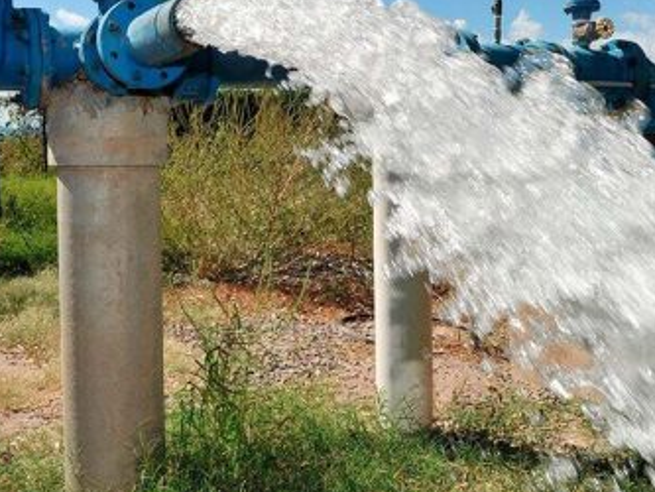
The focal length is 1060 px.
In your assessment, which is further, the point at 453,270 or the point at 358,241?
the point at 358,241

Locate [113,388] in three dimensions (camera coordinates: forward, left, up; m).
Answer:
(2.66, 0.53, -0.35)

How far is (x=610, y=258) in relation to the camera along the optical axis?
2012mm

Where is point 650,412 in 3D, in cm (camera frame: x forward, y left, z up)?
(190, -58, -30)

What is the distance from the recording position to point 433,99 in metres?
2.19

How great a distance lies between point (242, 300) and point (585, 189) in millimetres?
4544

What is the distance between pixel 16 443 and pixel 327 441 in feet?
3.67

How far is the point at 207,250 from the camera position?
23.5ft

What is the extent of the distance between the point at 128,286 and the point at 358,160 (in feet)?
16.1

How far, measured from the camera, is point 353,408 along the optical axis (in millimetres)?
3559

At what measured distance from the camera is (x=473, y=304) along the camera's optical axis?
2.34 metres

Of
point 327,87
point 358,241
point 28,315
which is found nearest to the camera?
point 327,87

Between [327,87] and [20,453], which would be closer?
[327,87]

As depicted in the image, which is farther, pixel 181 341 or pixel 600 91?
pixel 181 341

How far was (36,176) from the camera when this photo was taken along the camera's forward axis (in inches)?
476

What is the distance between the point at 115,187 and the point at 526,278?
1063 millimetres

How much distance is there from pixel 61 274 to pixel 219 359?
50 cm

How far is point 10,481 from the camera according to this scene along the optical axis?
303 centimetres

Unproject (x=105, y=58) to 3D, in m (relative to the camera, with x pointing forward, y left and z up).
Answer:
(2.47, 0.52, 0.44)

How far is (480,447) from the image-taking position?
10.7ft

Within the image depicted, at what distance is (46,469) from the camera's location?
3049 mm

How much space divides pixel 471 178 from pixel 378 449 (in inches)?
48.4

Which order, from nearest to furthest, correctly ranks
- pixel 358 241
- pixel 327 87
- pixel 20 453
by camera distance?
pixel 327 87
pixel 20 453
pixel 358 241
